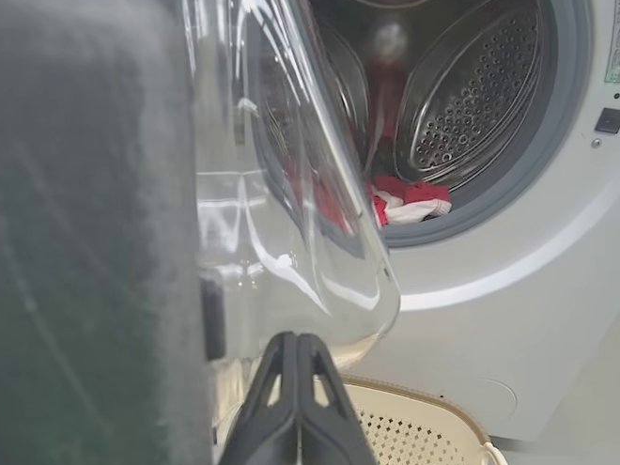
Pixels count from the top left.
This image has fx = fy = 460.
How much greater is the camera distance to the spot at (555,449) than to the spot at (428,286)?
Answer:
12.6 centimeters
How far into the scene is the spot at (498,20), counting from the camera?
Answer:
65.6 centimeters
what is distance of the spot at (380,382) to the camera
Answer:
53.1 centimeters
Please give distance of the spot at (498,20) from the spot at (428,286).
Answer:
38.9 centimeters
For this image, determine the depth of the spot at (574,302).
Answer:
49.2 centimeters
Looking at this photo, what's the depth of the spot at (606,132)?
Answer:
42.1 centimeters
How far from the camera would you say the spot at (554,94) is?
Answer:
41.3 centimeters
